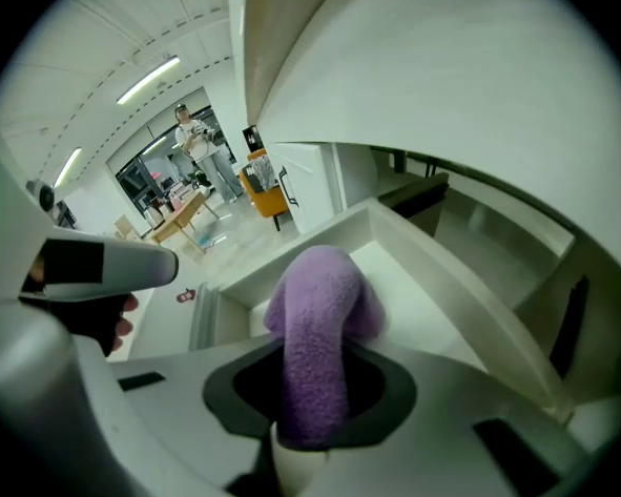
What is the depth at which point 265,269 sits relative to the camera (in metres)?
0.18

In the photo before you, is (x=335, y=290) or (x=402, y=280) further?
(x=402, y=280)

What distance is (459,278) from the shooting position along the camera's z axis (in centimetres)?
8.3

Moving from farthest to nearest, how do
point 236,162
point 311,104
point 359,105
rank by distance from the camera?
1. point 236,162
2. point 311,104
3. point 359,105

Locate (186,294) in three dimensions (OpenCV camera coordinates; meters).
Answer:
(-0.133, 0.049, 0.142)

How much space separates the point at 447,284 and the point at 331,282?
0.09 meters

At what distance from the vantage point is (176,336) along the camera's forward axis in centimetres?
10.9

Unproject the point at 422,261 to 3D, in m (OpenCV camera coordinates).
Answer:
(0.096, 0.011, 0.118)

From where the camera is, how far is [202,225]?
2066 mm

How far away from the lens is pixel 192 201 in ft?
4.80

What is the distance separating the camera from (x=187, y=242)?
6.024 feet

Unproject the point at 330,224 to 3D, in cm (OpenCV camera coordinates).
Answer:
(2.2, -2.7, 17.2)

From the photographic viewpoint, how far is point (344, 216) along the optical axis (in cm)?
17.1

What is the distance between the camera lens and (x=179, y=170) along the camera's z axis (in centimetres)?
316.4

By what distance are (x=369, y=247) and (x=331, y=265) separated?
11.2 centimetres

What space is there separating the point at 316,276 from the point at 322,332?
3.5 cm

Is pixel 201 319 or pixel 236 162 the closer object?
pixel 201 319

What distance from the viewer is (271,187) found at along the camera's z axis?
1.01 meters

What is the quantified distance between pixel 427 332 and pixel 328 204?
0.18m

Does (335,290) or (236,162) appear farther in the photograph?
(236,162)

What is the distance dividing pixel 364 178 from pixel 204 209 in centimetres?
328.8

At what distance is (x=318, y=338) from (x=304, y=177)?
0.24 m

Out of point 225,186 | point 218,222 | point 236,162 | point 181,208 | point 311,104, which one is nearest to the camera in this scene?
point 311,104
